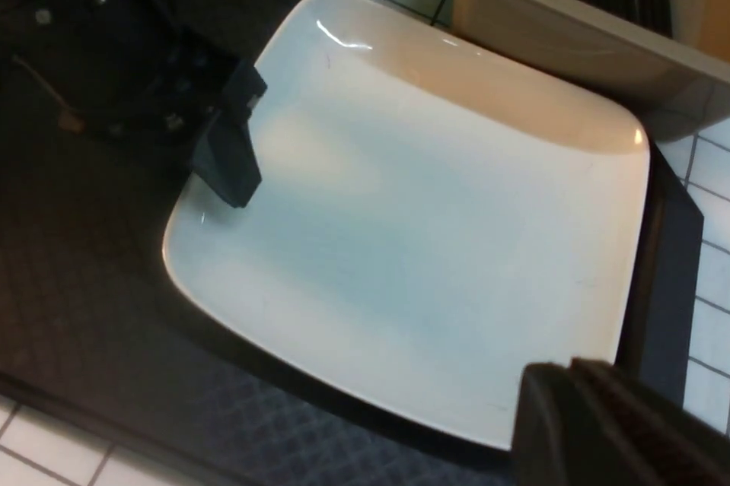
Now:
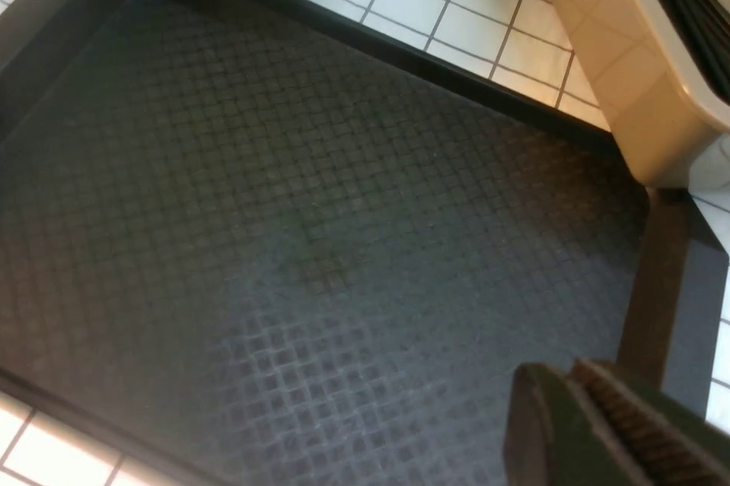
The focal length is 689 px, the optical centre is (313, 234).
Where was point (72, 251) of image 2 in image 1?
[51, 239]
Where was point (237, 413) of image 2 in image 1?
[224, 397]
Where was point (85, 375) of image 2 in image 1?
[69, 364]
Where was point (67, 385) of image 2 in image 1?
[50, 375]
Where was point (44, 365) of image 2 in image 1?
[26, 355]
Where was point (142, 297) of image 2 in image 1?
[124, 283]
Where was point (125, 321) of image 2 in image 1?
[108, 308]
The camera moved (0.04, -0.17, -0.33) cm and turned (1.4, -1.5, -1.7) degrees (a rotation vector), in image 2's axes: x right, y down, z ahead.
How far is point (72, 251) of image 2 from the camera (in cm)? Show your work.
Same point in image 1: (51, 239)
Lens distortion: small
Corrected for the turn = (51, 239) rotated by (-1.4, 1.5, 1.7) degrees = (71, 248)
Disparity in y = 248 - 251 = -3 px, too small to triangulate
Estimated depth ≈ 36.7 cm
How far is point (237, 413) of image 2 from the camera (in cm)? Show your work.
Same point in image 1: (224, 397)
Lens distortion: small
Corrected for the turn = (224, 397) rotated by (-1.4, 1.5, 1.7) degrees = (237, 412)
Disparity in y = 412 - 413 = -1 px, too small to triangulate
Estimated depth ≈ 34.1 cm
